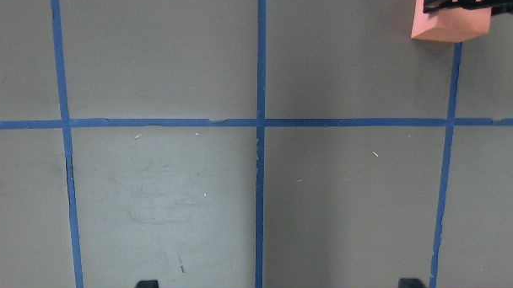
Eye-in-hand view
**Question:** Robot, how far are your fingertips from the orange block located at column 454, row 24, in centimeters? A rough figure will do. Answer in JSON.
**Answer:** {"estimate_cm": 39}

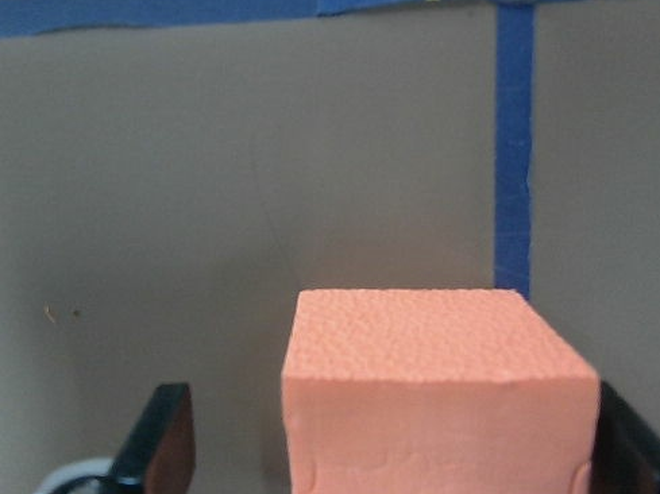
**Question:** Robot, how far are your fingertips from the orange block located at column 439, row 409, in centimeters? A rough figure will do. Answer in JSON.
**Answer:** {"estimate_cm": 4}

